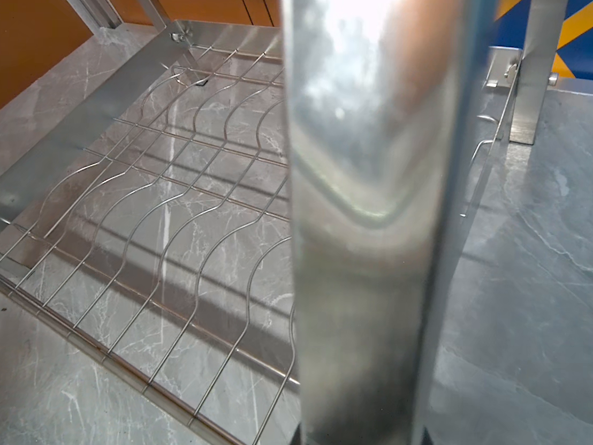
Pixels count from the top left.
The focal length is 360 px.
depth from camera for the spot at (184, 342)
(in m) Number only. 0.285
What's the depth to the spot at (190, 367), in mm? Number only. 272
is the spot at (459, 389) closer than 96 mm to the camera No
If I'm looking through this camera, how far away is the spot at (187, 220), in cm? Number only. 35.7
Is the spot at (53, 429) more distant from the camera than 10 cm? Yes
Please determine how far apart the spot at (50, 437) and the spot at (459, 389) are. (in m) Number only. 0.278
